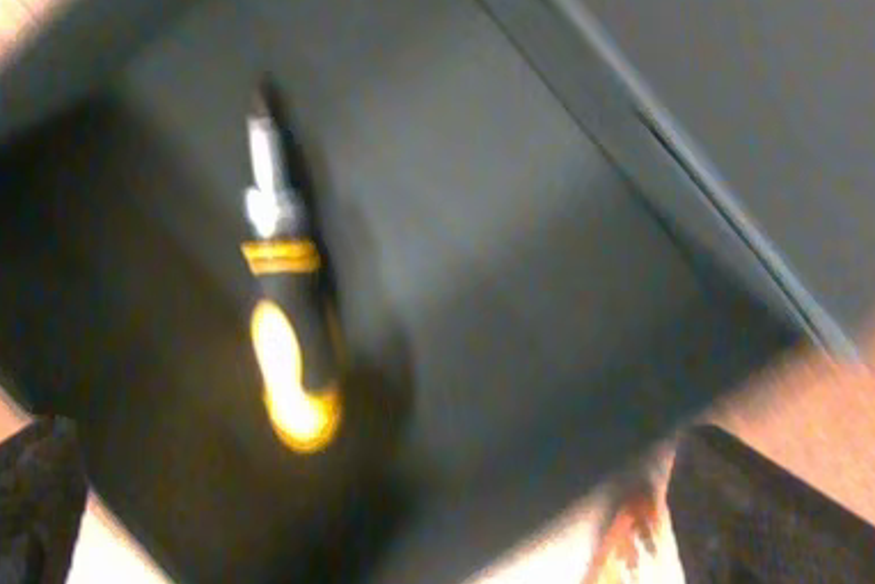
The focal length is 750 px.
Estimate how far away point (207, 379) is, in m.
0.279
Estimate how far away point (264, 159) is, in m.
0.253
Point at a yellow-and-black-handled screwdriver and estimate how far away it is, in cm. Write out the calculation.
Location: (294, 317)
Edges: (253, 103), (315, 450)
Size in pixels = √((315 − 253)² + (450 − 103)²) = 352 px
Actual size ≈ 12.2 cm
Distance = focal length × actual size ÷ size in pixels = 750 × 12.2 ÷ 352 = 26.0 cm
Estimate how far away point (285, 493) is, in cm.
27.5
